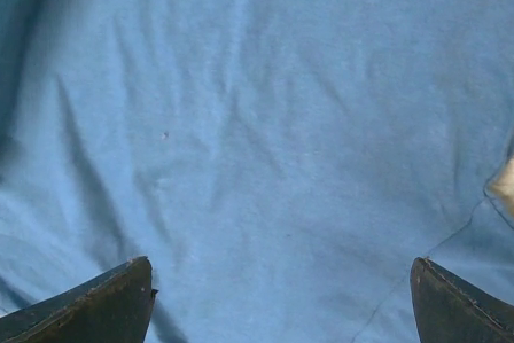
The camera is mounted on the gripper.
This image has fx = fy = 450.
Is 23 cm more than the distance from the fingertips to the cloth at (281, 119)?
yes
